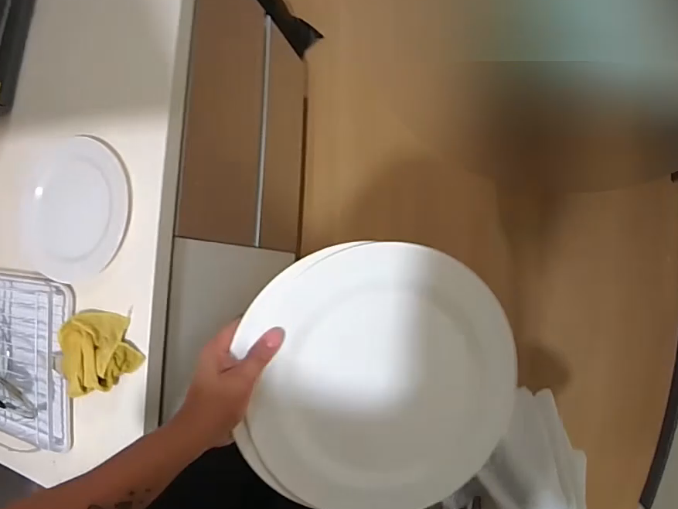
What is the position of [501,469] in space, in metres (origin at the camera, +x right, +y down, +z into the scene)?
(0.281, 0.332, 0.678)

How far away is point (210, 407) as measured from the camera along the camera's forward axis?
0.365m

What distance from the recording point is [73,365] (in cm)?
63.4

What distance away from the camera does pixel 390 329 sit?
1.337ft

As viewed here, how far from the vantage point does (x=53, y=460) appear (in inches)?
27.50

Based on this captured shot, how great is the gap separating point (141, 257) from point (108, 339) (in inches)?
5.48

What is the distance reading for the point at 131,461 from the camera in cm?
33.1

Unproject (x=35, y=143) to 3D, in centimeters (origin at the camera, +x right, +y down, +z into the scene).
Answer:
(-54.2, -20.7, 72.3)

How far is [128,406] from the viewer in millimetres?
666

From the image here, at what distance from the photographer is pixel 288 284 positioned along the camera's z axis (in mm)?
408

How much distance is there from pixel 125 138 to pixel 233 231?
1.161 feet

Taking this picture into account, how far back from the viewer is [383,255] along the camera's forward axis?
41.7 centimetres

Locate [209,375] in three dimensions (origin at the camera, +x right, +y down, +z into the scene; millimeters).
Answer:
(-102, 99, 368)

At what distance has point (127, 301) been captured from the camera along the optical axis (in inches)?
26.34
